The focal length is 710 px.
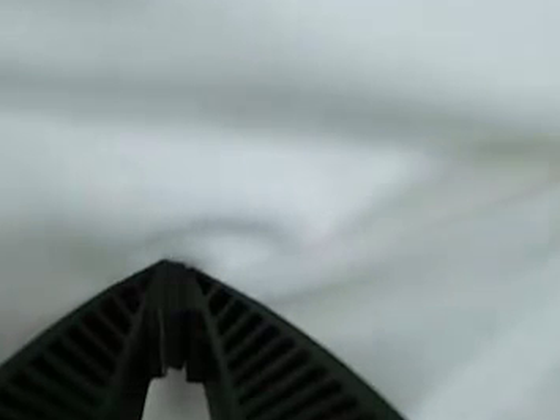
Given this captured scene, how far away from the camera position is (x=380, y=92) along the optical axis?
0.151 metres

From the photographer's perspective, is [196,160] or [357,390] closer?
[357,390]

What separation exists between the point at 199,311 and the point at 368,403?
3.6cm

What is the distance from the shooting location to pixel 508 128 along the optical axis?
16.0 centimetres

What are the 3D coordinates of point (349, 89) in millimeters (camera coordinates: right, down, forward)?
(14, -25, 150)

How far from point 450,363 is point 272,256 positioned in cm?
5.0

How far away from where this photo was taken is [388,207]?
0.536 ft

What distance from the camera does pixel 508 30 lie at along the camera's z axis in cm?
15.4

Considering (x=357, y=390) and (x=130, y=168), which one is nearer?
(x=357, y=390)

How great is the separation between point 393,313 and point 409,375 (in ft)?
0.048

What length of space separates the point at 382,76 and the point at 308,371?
0.067m

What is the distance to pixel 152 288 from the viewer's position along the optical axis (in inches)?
5.31

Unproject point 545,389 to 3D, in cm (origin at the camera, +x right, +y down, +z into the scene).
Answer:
(6.3, 4.3, 18.0)

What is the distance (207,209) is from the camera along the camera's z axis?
0.153 m

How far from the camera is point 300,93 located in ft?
0.488

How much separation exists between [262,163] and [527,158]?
6.0 centimetres

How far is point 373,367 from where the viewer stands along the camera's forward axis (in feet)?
0.546

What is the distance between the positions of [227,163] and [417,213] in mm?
46

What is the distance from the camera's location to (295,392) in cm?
11.0

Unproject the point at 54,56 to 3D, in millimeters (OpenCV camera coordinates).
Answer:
(-45, -31, 138)
